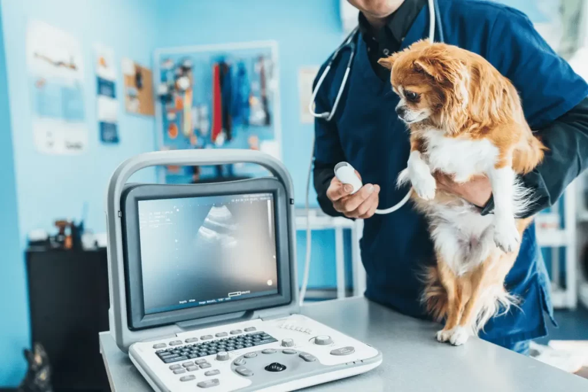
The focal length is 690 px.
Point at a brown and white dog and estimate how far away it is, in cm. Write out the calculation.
Pixel: (463, 151)
Endpoints: (451, 46), (476, 333)
Size in pixels = √((476 − 451)² + (333 − 46)²) = 288 px
Real size ≈ 43.6 cm
Depth = focal length × real size / size in pixels = 690 × 43.6 / 288 = 104.5 cm
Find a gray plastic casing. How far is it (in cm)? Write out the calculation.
Pixel: (118, 248)
Endpoints: (109, 325), (261, 152)
Size in pixels = √((261 − 109)² + (325 − 152)²) = 230 px
Real size ≈ 36.8 cm
Depth = focal length × real size / size in pixels = 690 × 36.8 / 230 = 110.4 cm
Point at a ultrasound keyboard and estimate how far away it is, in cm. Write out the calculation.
Pixel: (211, 345)
Endpoints: (156, 353), (276, 340)
Size in pixels = √((276 − 156)² + (353 − 340)²) = 121 px
Real size ≈ 18.2 cm
Depth = focal length × real size / size in pixels = 690 × 18.2 / 121 = 103.8 cm
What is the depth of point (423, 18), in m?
1.152
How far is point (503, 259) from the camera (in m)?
1.107
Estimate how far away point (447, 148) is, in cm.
103.8
